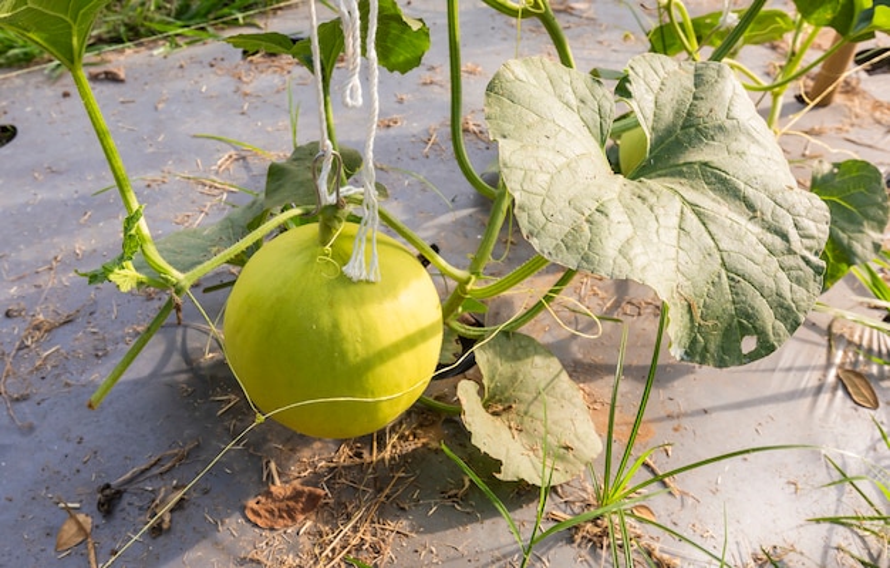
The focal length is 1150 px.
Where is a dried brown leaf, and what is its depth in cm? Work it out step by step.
Location: (283, 506)
Edge pixels: (245, 514), (323, 494)
Apparent span = sqrt((323 - 245)^2 + (514 - 494)^2) = 81 px
Actual span: about 5.5 cm
Distance from the camera = focal length * actual span / apparent span = 1150 * 5.5 / 81 = 78.1 cm
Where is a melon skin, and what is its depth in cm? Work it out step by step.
Location: (331, 335)
Edge pixels: (226, 306), (437, 360)
Apparent span = sqrt((437 - 226)^2 + (360 - 306)^2) = 218 px
Actual span: about 13.2 cm
Distance from the camera = focal length * actual span / apparent span = 1150 * 13.2 / 218 = 69.6 cm
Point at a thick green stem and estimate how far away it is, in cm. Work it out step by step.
Location: (120, 174)
Edge pixels: (74, 66), (171, 279)
Apparent span = sqrt((171 - 74)^2 + (279 - 66)^2) = 234 px
Actual span: about 14.3 cm
Distance from the camera = focal length * actual span / apparent span = 1150 * 14.3 / 234 = 70.3 cm
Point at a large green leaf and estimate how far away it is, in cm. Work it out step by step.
Location: (668, 202)
Edge pixels: (498, 71), (811, 305)
Apparent span = sqrt((811 - 498)^2 + (305 - 71)^2) = 391 px
Actual span: about 23.0 cm
Distance from the camera = focal length * actual span / apparent span = 1150 * 23.0 / 391 = 67.6 cm
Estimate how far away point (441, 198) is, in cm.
105.7
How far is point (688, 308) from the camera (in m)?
0.656
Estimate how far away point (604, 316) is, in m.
0.948
